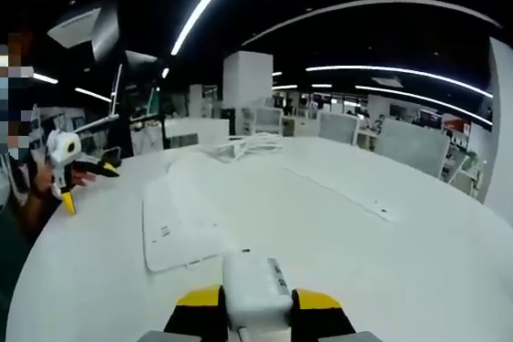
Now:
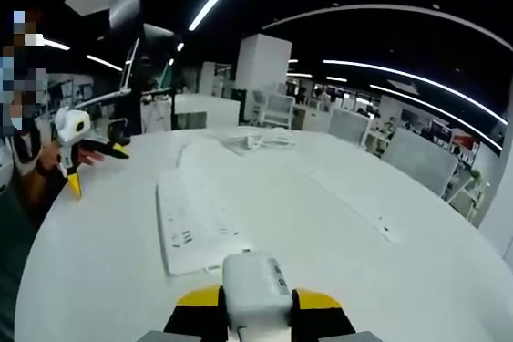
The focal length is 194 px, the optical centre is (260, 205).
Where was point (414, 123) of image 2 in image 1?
[403, 117]
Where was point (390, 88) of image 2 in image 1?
[375, 86]
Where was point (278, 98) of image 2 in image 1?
[266, 111]
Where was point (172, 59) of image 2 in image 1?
[159, 86]
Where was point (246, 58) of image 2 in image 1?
[230, 77]
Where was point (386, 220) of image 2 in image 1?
[383, 202]
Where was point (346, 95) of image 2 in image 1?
[333, 100]
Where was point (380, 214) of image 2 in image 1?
[376, 198]
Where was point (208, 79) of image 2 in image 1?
[196, 102]
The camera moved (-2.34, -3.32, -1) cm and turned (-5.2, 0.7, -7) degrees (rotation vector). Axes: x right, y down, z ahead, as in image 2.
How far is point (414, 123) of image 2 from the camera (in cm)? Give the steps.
In image 1: (403, 117)
Lens distortion: too large to triangulate
Estimated depth ≈ 326.0 cm
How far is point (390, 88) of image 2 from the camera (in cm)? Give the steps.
In image 1: (375, 86)
Lens distortion: too large to triangulate
Estimated depth ≈ 355.9 cm
